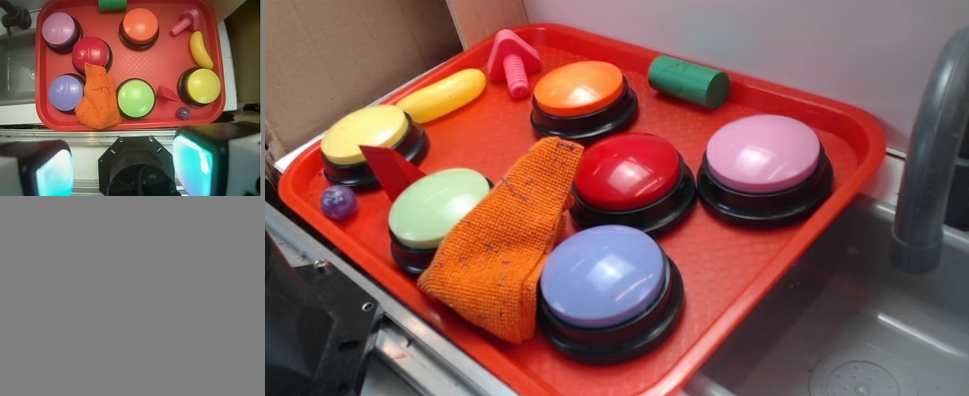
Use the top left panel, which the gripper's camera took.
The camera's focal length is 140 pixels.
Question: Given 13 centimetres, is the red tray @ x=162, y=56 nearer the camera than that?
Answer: No

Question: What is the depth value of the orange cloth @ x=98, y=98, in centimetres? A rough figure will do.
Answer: 24 centimetres

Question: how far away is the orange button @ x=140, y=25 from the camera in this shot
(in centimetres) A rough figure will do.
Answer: 26 centimetres

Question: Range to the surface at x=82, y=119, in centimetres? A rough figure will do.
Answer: 26 centimetres

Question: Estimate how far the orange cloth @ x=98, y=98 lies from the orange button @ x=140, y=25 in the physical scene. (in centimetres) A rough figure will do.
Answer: 17 centimetres

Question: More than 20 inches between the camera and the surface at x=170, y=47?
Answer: No

